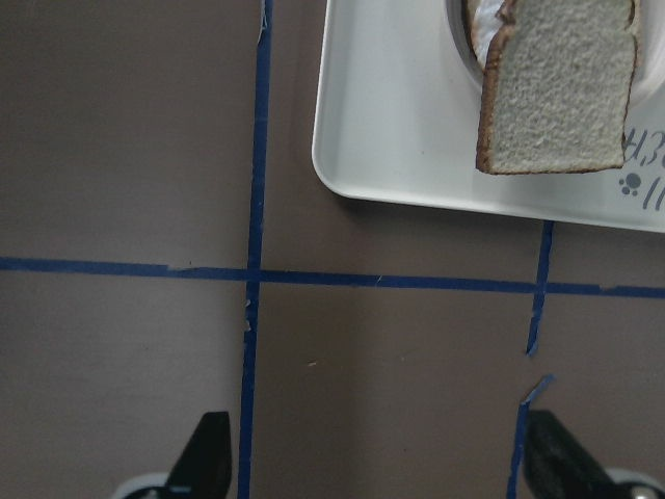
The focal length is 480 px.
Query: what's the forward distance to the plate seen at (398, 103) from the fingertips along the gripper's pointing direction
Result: 23.4 cm
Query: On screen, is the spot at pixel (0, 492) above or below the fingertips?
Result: below
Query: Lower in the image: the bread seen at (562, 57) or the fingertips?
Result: the fingertips
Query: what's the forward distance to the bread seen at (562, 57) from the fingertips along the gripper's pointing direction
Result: 12.9 cm
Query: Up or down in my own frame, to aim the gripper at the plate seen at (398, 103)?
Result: up
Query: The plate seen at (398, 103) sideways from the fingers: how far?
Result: 3.7 cm right
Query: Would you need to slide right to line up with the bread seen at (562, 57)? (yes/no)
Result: yes
